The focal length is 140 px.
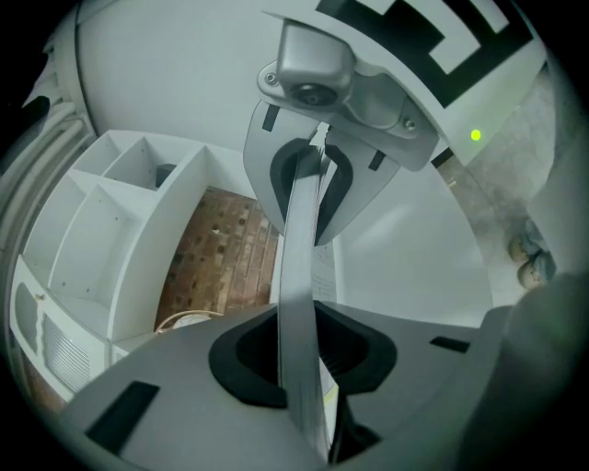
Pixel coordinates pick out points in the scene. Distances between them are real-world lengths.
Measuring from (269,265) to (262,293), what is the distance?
0.137m

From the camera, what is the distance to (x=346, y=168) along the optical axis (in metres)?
0.077

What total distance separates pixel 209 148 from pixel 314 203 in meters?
0.585

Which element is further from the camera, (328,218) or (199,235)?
(199,235)

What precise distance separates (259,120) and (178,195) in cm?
49.8

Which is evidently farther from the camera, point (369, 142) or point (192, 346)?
point (369, 142)

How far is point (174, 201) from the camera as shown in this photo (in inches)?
14.41

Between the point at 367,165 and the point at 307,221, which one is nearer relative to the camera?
the point at 367,165

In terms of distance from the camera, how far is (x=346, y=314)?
0.076 meters

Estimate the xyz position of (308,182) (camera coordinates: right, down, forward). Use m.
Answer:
(0.010, -0.042, 0.110)

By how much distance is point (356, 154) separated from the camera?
0.067 meters

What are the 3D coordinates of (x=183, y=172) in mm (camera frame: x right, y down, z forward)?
(-372, -201, 364)

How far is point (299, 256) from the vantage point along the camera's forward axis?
9.6 cm

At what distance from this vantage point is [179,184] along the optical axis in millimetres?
367

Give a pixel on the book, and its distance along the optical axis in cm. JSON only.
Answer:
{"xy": [296, 312], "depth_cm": 7.5}

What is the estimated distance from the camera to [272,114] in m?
0.061

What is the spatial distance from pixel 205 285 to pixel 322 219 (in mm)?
604

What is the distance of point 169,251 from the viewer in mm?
408
